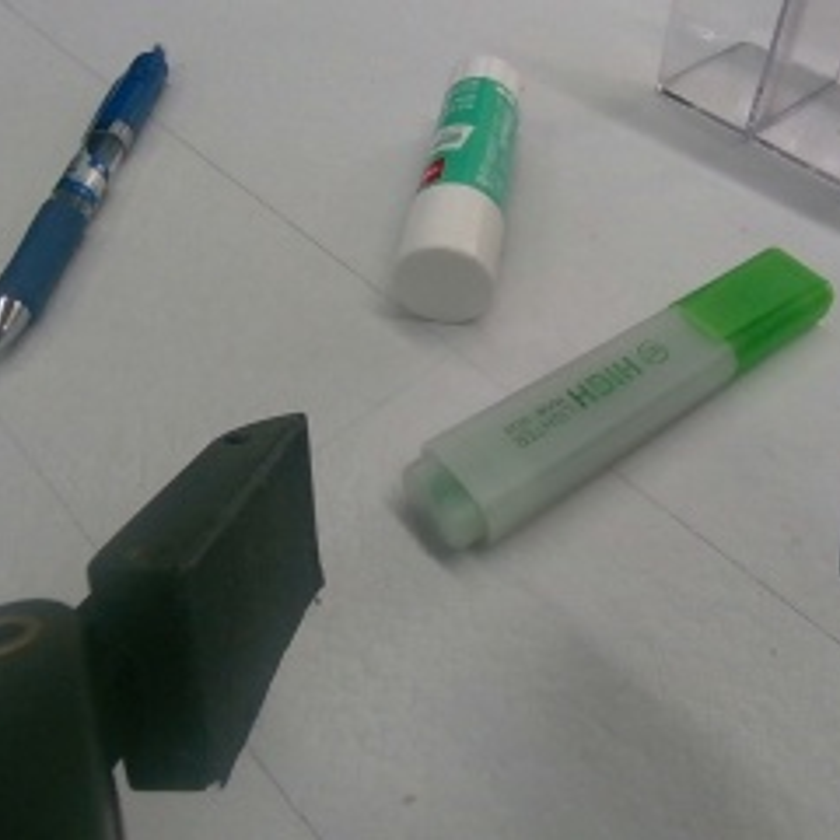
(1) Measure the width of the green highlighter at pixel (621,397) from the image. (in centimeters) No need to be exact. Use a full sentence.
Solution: For the green highlighter at pixel (621,397), the width is 2 centimeters.
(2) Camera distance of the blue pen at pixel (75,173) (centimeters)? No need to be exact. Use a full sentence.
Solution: The range from the camera to the blue pen at pixel (75,173) is 22 centimeters.
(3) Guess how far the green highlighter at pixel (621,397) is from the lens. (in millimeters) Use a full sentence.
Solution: The camera is separated from the green highlighter at pixel (621,397) by 169 millimeters.
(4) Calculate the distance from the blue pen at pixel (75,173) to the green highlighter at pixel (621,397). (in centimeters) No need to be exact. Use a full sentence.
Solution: The segment joining the blue pen at pixel (75,173) and the green highlighter at pixel (621,397) has a length of 17 centimeters.
